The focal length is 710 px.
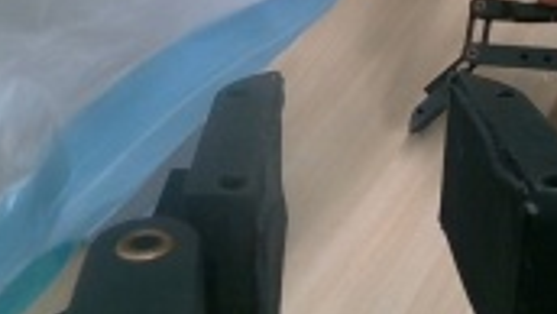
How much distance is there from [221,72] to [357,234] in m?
0.183

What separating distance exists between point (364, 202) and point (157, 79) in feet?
0.653

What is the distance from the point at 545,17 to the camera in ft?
1.010

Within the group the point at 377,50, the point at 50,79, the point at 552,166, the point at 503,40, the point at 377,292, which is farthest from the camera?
the point at 503,40

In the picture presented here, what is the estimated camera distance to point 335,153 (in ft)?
1.101

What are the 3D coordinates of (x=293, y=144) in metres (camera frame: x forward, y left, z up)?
(0.332, -0.007, 0.007)

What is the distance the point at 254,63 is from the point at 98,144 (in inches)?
1.62

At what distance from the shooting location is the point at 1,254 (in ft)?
0.418

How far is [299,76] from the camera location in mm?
347

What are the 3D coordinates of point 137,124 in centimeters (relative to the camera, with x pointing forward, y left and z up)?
(14.5, 2.9, 0.7)

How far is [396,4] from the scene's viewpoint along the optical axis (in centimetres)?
38.0

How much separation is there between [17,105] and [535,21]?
258mm

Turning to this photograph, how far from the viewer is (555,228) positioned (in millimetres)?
76

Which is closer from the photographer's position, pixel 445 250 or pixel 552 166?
pixel 552 166

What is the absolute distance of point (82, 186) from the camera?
13.8 cm

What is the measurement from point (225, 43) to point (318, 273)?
178 mm

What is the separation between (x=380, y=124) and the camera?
348 mm

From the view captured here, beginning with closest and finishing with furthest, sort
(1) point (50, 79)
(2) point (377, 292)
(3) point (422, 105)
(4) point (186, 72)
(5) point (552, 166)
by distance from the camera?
(5) point (552, 166) → (1) point (50, 79) → (4) point (186, 72) → (2) point (377, 292) → (3) point (422, 105)

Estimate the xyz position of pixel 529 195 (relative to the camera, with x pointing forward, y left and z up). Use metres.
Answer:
(0.077, -0.028, -0.004)

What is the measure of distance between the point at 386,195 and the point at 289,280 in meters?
0.063

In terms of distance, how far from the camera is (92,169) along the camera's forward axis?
0.458 ft

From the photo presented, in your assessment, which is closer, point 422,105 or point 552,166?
point 552,166
